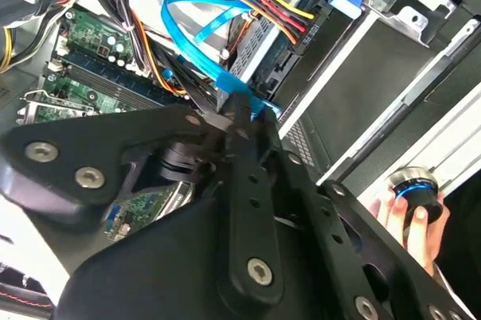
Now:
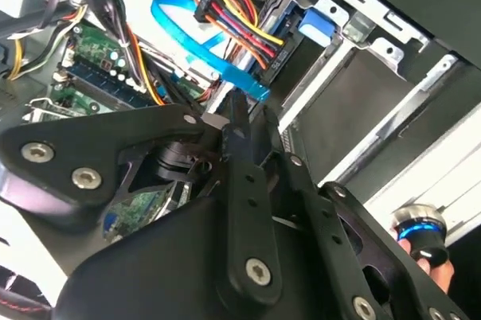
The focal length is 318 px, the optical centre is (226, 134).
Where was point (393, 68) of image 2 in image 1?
[416, 36]
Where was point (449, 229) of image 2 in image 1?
[440, 187]
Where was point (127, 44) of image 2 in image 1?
[131, 27]
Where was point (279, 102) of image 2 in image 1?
[306, 75]
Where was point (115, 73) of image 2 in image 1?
[113, 59]
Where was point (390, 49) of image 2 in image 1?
[415, 17]
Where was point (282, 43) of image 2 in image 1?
[313, 17]
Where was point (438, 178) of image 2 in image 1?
[429, 141]
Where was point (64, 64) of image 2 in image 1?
[59, 53]
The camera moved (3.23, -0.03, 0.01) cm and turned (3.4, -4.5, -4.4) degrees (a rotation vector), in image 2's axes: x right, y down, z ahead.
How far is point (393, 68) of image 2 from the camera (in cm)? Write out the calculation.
In image 1: (416, 36)
Lens distortion: small
Without the rotation = (416, 36) rotated by (-3.4, 4.5, 4.4) degrees = (455, 68)
Shift in x = 455 - 393 = 62 px
Pixels from centre = 455 - 226 = 229 px
Depth = (focal length × move right - pixels from centre × move ahead) / shift = (318 × 3.23 - 229 × 0.01) / 62 = (1027.14 - 2.29) / 62 = 1024.85 / 62 = 16.5 cm
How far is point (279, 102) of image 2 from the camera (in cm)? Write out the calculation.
In image 1: (306, 75)
Lens distortion: small
Without the rotation = (306, 75) rotated by (-3.4, 4.5, 4.4) degrees = (336, 101)
Shift in x = 336 - 279 = 57 px
Pixels from centre = 336 - 226 = 110 px
Depth = (focal length × move right - pixels from centre × move ahead) / shift = (318 × 3.23 - 110 × 0.01) / 57 = (1027.14 - 1.1) / 57 = 1026.04 / 57 = 18.0 cm
